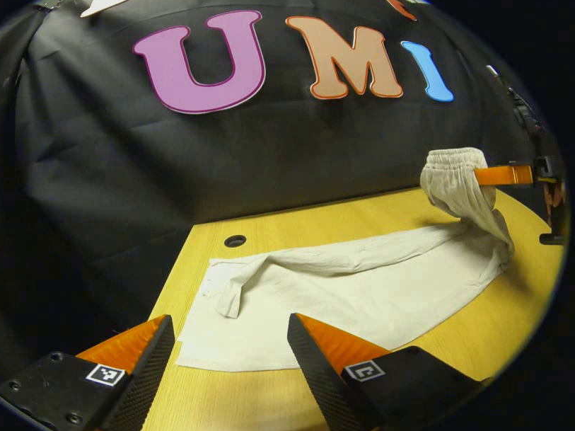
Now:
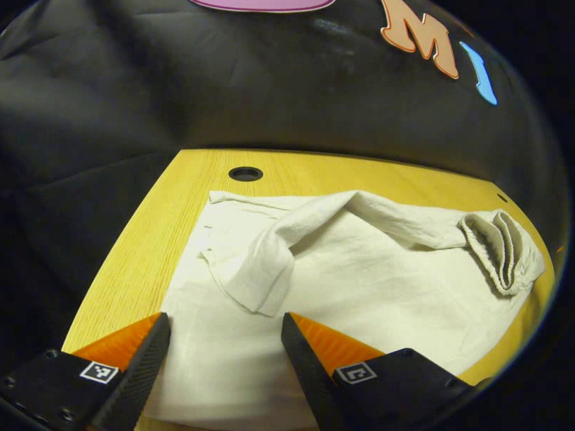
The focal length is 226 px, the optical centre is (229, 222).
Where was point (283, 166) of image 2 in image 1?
[261, 230]
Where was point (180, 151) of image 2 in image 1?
[193, 226]
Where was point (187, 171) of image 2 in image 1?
[198, 243]
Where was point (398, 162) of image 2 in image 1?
[362, 197]
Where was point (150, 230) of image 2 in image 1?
[179, 284]
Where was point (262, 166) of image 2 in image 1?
[246, 233]
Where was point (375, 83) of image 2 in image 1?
[320, 144]
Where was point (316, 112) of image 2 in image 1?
[280, 182]
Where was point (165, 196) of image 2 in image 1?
[186, 262]
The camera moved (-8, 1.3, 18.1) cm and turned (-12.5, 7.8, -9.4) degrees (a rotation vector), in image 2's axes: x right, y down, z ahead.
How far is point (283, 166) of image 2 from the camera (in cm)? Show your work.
Same point in image 1: (261, 230)
Lens distortion: too large to triangulate
Depth ≈ 36.1 cm
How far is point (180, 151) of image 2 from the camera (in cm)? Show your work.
Same point in image 1: (193, 226)
Lens distortion: too large to triangulate
Depth ≈ 42.4 cm
